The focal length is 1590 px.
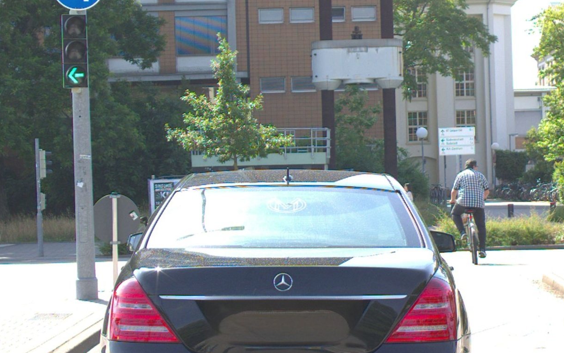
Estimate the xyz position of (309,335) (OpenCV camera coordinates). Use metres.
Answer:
(0.12, 0.69, 7.00)

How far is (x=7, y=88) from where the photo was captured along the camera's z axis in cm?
5528

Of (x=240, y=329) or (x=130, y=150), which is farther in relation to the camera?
(x=130, y=150)

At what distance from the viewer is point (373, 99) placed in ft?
232

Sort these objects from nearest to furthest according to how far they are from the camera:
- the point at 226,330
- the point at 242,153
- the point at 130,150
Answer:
the point at 226,330 → the point at 242,153 → the point at 130,150

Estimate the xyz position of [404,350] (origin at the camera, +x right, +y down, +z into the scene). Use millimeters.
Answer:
(543, 771, 7059)

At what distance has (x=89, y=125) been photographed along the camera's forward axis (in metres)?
60.1

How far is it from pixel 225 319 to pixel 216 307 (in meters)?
0.33

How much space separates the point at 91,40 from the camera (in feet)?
189

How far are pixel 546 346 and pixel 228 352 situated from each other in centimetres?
723

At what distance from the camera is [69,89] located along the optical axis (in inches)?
2226

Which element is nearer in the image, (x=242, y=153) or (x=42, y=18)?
(x=242, y=153)

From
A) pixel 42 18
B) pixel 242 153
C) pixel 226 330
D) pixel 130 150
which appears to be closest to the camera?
pixel 226 330

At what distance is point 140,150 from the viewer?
6337 cm

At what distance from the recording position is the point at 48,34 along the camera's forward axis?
222 ft

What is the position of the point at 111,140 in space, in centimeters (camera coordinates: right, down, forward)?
(-615, -128, 5742)

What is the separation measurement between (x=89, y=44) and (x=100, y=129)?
3103mm

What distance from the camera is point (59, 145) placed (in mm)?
57363

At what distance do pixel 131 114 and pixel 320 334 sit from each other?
51.6 meters

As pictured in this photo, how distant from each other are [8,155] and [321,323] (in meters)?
55.3

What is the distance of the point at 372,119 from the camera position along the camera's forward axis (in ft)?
233

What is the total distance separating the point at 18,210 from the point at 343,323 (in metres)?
55.2

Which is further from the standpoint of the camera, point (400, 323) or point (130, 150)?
point (130, 150)
